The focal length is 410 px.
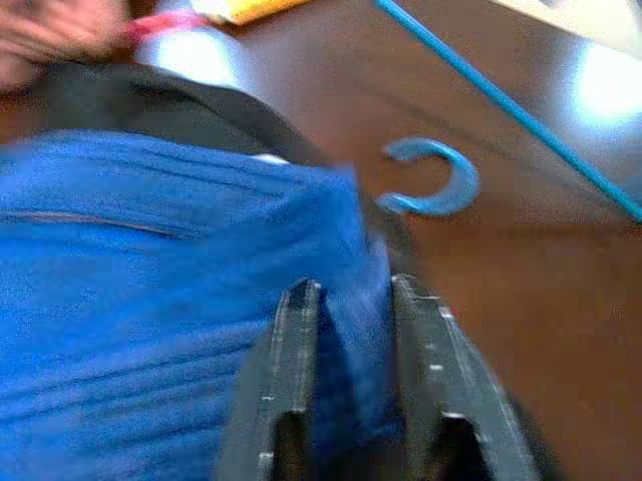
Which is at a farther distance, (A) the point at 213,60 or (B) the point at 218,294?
(A) the point at 213,60

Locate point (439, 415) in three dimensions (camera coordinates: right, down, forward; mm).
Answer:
(18, 28, 64)

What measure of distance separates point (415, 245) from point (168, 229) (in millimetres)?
152

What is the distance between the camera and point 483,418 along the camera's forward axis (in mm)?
63

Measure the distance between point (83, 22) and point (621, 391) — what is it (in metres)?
0.451

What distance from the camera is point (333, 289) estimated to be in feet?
0.338

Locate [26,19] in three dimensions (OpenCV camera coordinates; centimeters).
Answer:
(-23.3, -17.3, 32.0)

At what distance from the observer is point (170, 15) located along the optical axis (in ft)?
1.323

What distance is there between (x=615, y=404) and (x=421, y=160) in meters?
0.169

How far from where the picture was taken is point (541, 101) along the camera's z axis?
0.942 feet

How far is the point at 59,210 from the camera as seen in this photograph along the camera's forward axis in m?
0.129

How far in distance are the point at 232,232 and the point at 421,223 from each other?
0.494 feet

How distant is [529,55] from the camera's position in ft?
1.034

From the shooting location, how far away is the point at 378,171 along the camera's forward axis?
0.273m

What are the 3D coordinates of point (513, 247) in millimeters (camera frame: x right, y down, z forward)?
(107, 4, 232)

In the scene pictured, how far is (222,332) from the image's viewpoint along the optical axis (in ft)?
0.377

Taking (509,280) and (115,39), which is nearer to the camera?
(509,280)

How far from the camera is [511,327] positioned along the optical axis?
208mm

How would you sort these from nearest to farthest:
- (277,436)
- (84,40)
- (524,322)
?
(277,436) < (524,322) < (84,40)

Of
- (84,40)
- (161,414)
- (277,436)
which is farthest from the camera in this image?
(84,40)

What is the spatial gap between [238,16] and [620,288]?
38.0cm

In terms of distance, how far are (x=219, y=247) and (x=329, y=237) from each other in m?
0.037

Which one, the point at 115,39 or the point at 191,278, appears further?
the point at 115,39
